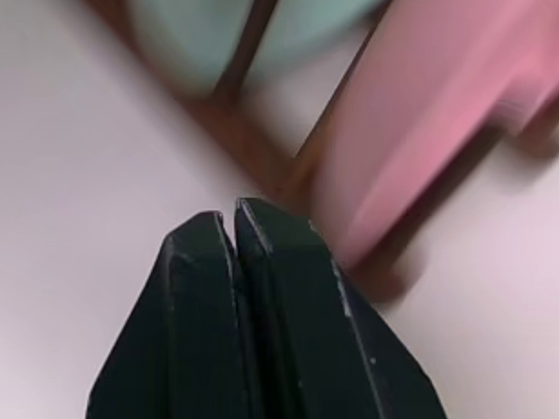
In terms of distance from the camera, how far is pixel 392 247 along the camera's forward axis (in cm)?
19.8

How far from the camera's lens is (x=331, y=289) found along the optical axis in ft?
0.24

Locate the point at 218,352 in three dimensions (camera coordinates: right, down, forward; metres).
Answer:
(-0.006, 0.013, 0.065)

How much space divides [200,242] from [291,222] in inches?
0.43

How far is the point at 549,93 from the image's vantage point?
17.2 centimetres

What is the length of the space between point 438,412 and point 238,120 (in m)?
0.21

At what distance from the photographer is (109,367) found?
0.213 ft

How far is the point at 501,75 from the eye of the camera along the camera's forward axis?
5.66 inches

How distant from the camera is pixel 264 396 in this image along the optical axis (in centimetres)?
7.1

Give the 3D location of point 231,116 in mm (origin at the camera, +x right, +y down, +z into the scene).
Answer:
(-18, -34, 264)

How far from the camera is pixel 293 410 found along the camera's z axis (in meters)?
0.06

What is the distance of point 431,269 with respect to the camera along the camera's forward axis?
0.26 m

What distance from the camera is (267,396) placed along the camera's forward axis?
2.77 inches

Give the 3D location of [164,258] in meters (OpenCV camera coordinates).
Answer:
(-0.013, 0.005, 0.077)
